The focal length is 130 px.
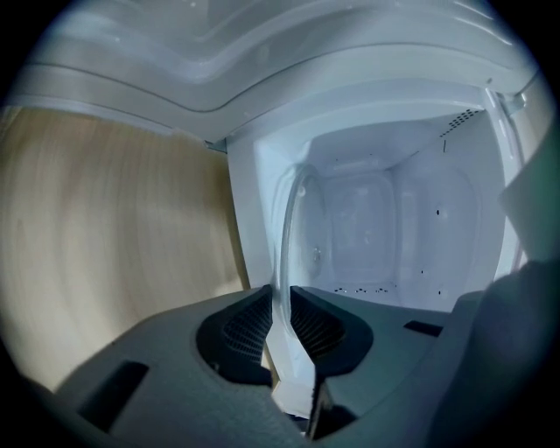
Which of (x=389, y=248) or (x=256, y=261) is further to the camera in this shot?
(x=389, y=248)

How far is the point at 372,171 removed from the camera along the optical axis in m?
0.244

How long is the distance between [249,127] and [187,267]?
0.361 feet

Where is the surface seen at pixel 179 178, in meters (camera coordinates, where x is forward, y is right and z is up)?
(0.081, -0.073, 0.032)

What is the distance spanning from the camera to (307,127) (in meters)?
0.079

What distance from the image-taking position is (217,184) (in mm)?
111

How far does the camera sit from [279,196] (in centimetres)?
12.9

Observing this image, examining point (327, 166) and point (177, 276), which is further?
point (327, 166)

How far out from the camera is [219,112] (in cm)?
6.0

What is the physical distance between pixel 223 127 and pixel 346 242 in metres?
0.332

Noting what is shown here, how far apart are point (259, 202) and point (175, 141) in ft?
0.262

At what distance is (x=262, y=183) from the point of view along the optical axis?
0.310 ft

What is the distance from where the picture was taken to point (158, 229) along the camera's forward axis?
0.068 metres

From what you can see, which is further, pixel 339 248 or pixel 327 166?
pixel 339 248

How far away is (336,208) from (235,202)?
10.50 inches

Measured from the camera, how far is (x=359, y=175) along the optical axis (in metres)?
0.260

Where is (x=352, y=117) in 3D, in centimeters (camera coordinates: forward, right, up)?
(6.7, 4.8, 6.9)

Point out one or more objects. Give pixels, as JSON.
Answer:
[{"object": "glass turntable plate", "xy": [290, 209]}]
